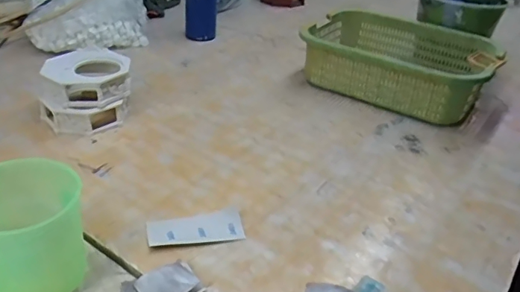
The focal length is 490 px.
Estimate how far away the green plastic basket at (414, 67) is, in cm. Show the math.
Opposite edges: (299, 32), (493, 76)
Actual size ≈ 33.6 cm
Apparent size = sqrt((493 - 299)^2 + (76 - 32)^2) = 199 px
Depth = focal length * actual size / apparent size = 490 * 33.6 / 199 = 82.7 cm
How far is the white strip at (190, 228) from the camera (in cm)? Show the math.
Opposite edges: (146, 234), (242, 224)
Actual size ≈ 10.0 cm
Apparent size = sqrt((242 - 146)^2 + (234 - 224)^2) = 97 px
Depth = focal length * actual size / apparent size = 490 * 10.0 / 97 = 50.5 cm
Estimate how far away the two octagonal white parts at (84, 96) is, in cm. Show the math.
Opposite edges: (39, 91), (130, 91)
Actual size ≈ 12.9 cm
Apparent size = 130 - 39 = 91 px
Depth = focal length * actual size / apparent size = 490 * 12.9 / 91 = 69.5 cm
